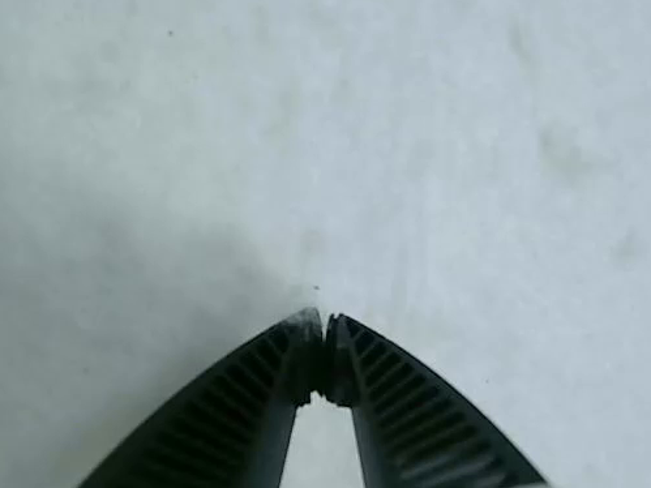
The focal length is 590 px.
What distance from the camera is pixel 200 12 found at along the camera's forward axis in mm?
145

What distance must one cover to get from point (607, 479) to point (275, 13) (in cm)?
16.1

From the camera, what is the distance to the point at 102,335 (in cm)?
13.6

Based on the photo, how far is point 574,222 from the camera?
169mm

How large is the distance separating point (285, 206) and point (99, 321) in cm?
5.0

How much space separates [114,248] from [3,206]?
24 millimetres

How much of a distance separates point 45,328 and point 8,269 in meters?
0.015

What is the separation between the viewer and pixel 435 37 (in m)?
0.161

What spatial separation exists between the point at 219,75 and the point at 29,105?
4.2 centimetres

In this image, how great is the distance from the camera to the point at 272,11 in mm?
150

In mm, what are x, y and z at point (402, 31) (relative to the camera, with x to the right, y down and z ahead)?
(21, -57, 159)

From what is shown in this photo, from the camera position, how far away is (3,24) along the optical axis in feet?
0.439

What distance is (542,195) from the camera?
0.166 meters

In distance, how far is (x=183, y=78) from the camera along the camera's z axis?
143mm

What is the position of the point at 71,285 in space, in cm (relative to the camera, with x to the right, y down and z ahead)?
(-5.6, 0.9, 13.5)

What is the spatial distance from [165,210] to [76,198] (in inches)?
0.73

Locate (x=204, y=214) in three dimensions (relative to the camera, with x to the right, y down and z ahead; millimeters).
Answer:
(-29, -7, 143)

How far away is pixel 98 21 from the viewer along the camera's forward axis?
0.139 m
